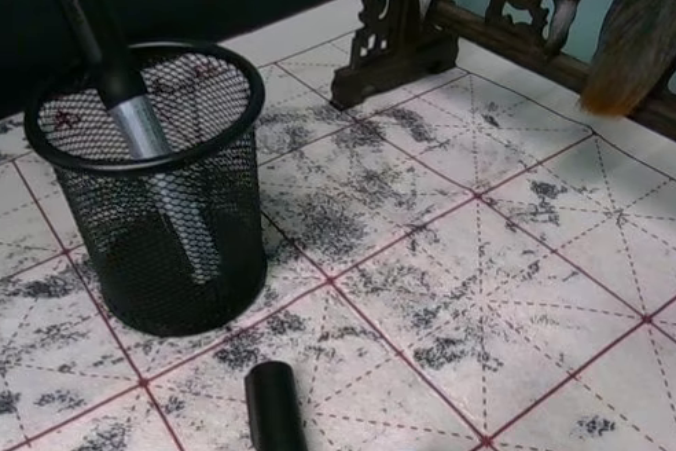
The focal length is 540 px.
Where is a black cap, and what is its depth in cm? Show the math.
Position in the image: (269, 385)
Edges: (250, 424), (298, 415)
Size in pixels = √((298 - 250)² + (424 - 415)²) = 49 px
Real size ≈ 1.9 cm
Depth = focal length × real size / size in pixels = 540 × 1.9 / 49 = 20.9 cm
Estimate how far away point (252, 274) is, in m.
0.249
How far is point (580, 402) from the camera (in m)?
0.215
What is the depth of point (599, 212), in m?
0.282
